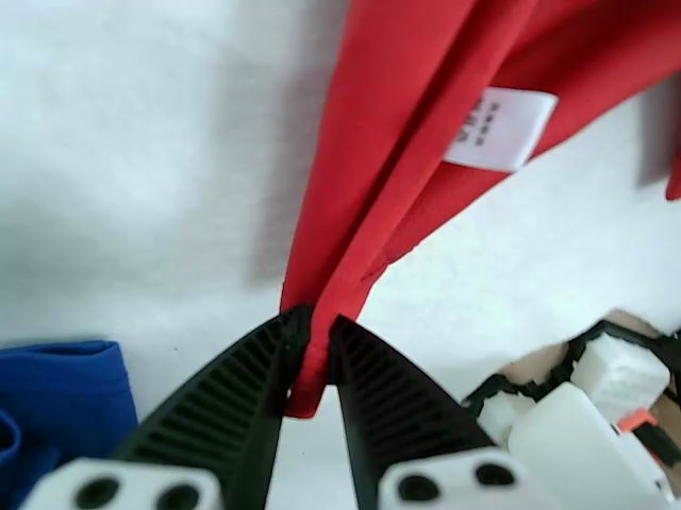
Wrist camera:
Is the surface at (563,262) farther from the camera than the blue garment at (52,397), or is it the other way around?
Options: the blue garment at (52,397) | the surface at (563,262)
the surface at (563,262)

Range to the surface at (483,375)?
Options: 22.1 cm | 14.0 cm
22.1 cm

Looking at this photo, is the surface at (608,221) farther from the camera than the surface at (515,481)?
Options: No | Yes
Yes

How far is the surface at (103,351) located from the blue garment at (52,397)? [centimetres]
2.4 cm

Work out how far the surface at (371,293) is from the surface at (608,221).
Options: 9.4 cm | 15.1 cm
9.4 cm

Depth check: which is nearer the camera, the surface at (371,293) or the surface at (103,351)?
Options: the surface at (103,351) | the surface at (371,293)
the surface at (103,351)

